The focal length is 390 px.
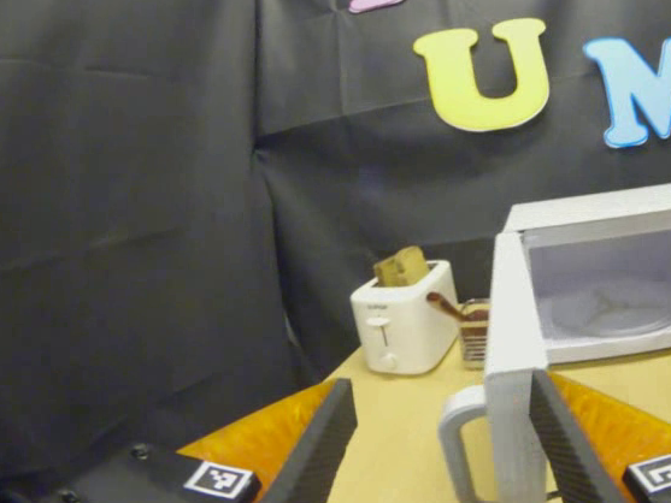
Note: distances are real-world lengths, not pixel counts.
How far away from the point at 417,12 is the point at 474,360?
3.258ft

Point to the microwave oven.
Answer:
(647,268)

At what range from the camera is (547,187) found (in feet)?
2.567

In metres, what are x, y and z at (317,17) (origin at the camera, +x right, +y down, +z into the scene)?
(-0.102, -0.791, 0.973)

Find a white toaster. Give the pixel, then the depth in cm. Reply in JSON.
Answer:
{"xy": [402, 323], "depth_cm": 60.3}

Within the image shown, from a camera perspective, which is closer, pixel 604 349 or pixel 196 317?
pixel 604 349

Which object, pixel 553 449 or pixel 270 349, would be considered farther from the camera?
pixel 270 349

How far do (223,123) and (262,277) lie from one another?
47.1 cm

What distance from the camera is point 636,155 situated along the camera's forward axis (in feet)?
2.189

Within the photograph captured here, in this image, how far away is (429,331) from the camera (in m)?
0.621

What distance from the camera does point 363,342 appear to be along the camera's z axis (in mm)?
657

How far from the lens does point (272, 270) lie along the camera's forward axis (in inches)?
42.20

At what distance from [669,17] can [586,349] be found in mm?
994

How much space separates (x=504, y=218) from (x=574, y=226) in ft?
1.410

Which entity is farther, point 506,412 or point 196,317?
point 196,317

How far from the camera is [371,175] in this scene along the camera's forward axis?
0.963m

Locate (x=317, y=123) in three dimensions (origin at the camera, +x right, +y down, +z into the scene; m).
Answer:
(-0.061, -0.389, 0.995)

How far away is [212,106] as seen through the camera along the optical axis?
2.995ft

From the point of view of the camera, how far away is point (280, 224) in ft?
3.556
